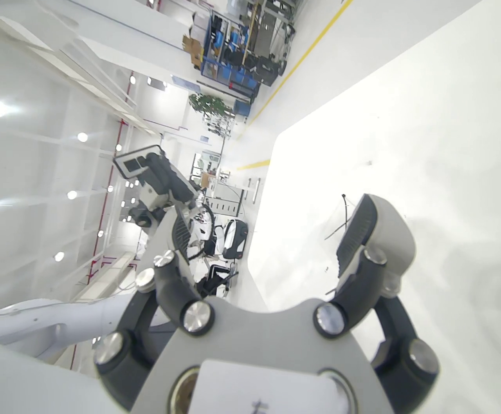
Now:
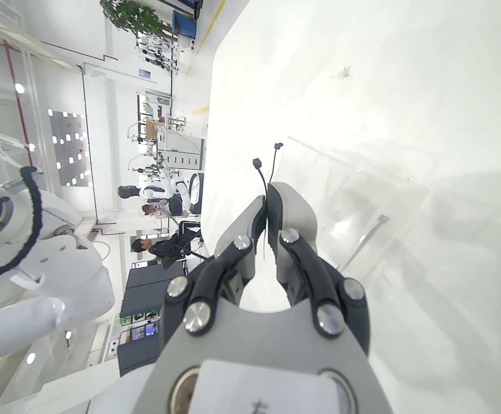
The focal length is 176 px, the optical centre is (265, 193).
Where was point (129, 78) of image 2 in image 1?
[193, 142]
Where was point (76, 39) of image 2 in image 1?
[164, 116]
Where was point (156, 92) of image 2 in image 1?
[210, 151]
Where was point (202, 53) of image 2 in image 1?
[253, 126]
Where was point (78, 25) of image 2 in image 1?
[168, 108]
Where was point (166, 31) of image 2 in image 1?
[227, 112]
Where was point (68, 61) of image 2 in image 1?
[155, 130]
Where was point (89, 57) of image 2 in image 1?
[169, 127]
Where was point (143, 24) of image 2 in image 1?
[213, 108]
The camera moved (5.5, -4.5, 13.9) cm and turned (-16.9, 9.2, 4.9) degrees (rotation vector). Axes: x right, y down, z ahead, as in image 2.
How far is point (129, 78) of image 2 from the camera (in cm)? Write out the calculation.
Match in image 1: (193, 142)
Lens distortion: small
Without the rotation = (193, 142) rotated by (16.9, -9.2, -4.9) degrees = (135, 80)
Disparity in x = 135 - 129 = 6 px, too small to triangulate
Depth ~ 492.9 cm
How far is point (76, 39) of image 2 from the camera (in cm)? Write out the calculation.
Match in image 1: (164, 116)
Lens distortion: small
Without the rotation = (164, 116) rotated by (16.9, -9.2, -4.9) degrees = (82, 40)
Disparity in x = 82 - 76 = 6 px, too small to triangulate
Depth ~ 417.5 cm
